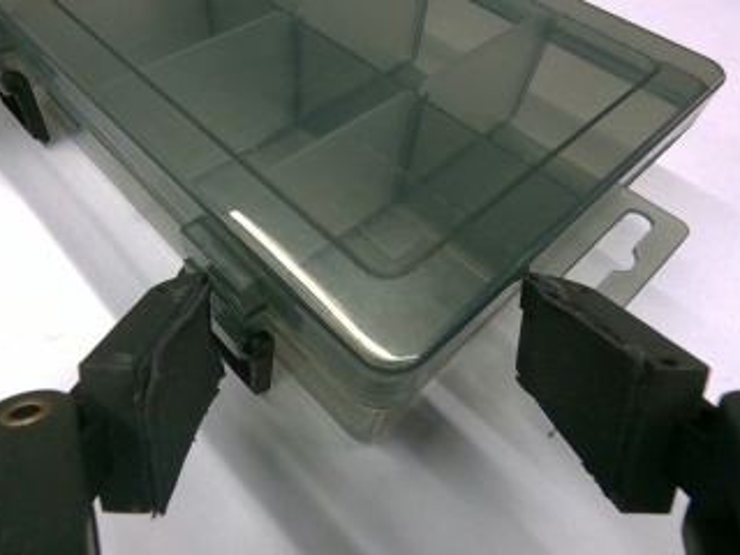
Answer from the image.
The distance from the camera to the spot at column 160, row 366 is 0.064 meters.
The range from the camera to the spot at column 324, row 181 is 0.120 meters.
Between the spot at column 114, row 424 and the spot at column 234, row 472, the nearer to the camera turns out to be the spot at column 114, row 424.
